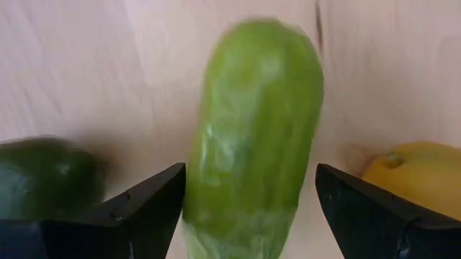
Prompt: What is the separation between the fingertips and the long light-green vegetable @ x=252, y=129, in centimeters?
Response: Close to 3.6 cm.

